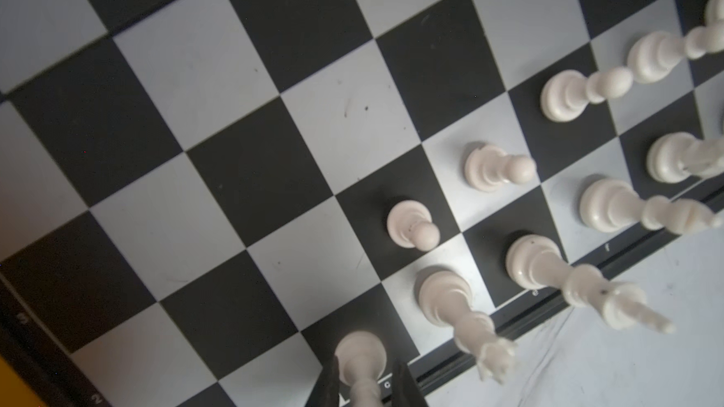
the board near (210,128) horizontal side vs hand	left
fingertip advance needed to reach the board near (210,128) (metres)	0.03
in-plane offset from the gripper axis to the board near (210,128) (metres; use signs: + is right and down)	(-0.05, -0.07)
